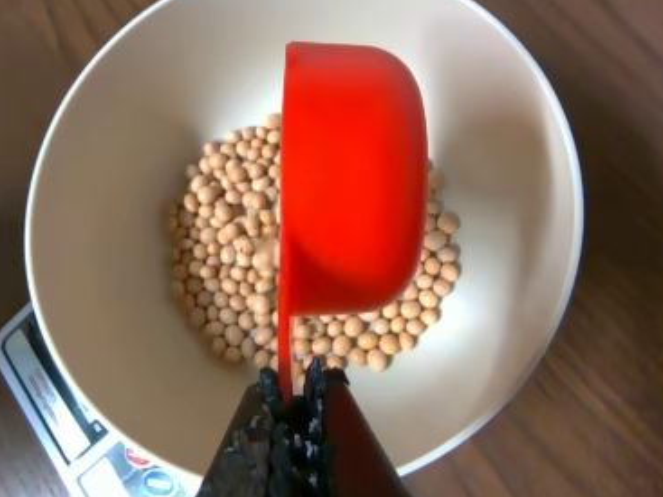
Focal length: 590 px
The bowl @ (114,123) is at a depth of 206 millimeters.
The camera is separated from the red scoop @ (351,183) by 101 millimeters.
Comparing the surface at (629,156) with the beans @ (224,264), the object at greater depth is the surface at (629,156).
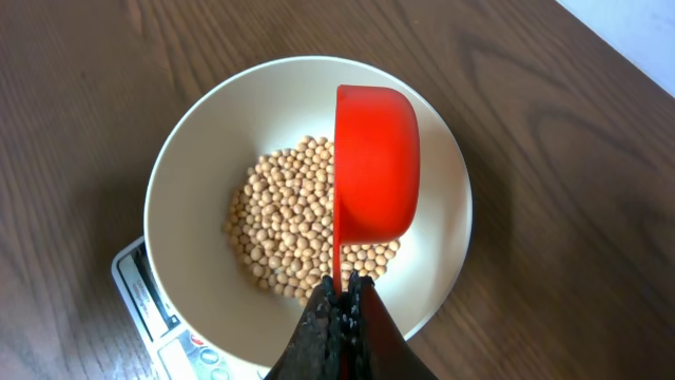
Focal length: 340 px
The glossy white bowl @ (191,201) is at a depth of 205 millimeters.
The camera is separated from the surface at (524,232) by 264 millimeters.
Comparing the surface at (651,36) with the smooth red plastic scoop @ (374,170), the object at greater depth is the surface at (651,36).
